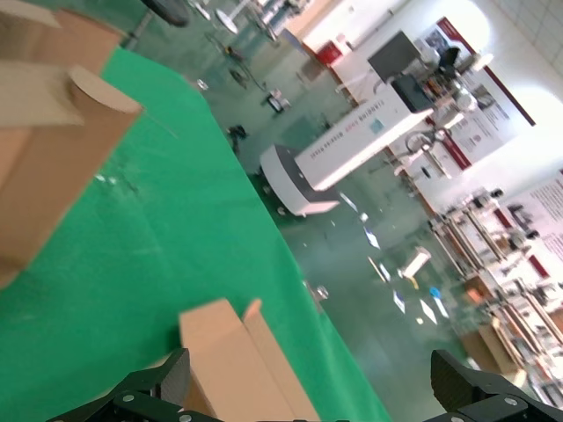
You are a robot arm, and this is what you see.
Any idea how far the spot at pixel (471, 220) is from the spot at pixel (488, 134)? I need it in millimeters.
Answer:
1523mm.
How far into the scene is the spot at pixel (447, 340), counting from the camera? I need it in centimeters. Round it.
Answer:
363cm.
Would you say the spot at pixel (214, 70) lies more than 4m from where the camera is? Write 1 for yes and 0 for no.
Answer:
0
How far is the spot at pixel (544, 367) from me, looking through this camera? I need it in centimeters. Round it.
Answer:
485cm.
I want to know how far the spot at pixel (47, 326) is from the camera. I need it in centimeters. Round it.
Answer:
34cm.
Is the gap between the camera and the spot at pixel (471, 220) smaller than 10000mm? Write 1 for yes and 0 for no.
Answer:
1
